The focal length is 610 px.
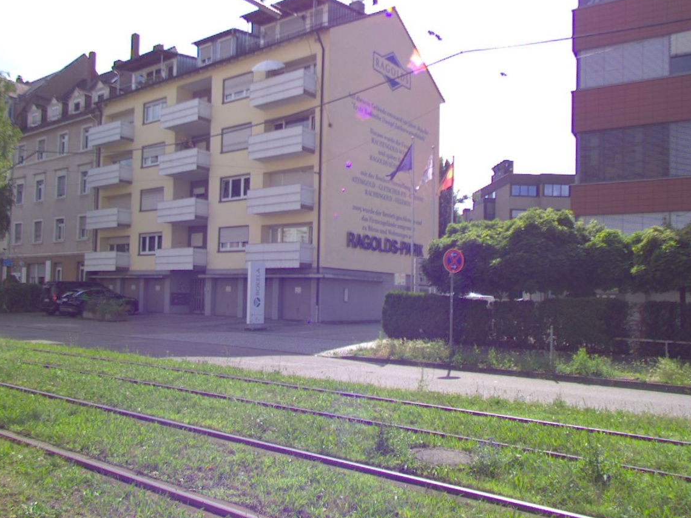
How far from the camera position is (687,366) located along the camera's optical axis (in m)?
13.1

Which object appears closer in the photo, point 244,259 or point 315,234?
point 315,234

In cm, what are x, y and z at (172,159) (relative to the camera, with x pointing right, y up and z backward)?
(-1032, 573, -3564)

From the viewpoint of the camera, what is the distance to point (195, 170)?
3434 centimetres

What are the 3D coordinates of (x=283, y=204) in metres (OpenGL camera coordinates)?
(-3.17, 2.65, -30.22)

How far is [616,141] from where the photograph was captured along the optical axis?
102 feet

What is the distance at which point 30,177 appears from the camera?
47929 millimetres

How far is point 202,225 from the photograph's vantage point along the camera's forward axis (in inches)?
1430

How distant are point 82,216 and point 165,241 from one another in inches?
390

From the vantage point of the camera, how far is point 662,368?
13.3m

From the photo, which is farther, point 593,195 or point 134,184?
point 134,184

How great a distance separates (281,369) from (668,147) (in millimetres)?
24884

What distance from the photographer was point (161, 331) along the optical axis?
1029 inches

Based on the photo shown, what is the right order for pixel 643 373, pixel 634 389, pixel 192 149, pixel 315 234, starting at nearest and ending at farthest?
1. pixel 634 389
2. pixel 643 373
3. pixel 315 234
4. pixel 192 149

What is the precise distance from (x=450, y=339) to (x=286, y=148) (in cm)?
1498

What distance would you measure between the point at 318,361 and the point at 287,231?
17.1 meters

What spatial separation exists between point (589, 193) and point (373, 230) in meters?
11.2

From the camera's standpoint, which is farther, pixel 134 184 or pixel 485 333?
pixel 134 184

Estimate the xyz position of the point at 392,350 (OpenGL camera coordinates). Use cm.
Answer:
(127, -241, -1656)

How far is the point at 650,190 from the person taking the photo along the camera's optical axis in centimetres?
3005

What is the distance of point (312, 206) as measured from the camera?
30.4 meters

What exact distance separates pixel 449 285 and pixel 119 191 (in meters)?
29.2

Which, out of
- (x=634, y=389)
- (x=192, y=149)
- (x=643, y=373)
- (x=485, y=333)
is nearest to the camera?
(x=634, y=389)
